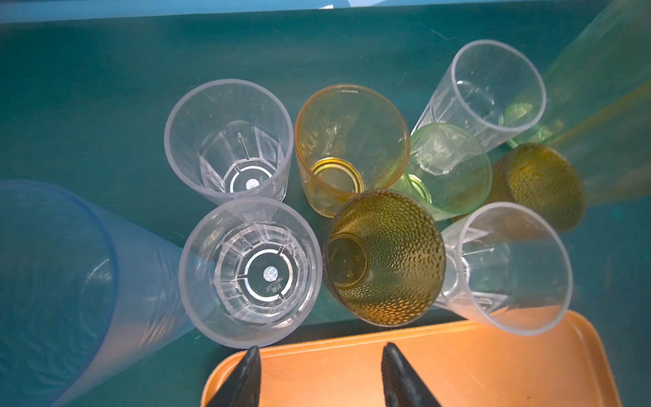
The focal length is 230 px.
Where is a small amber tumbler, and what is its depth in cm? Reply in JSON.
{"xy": [335, 167], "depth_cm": 24.7}
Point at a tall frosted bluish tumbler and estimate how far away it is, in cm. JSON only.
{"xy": [229, 130], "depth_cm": 19.7}
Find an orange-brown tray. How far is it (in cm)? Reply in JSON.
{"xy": [478, 365], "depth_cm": 21.9}
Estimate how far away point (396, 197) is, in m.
0.147
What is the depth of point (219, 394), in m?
0.069
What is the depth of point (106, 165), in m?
0.229
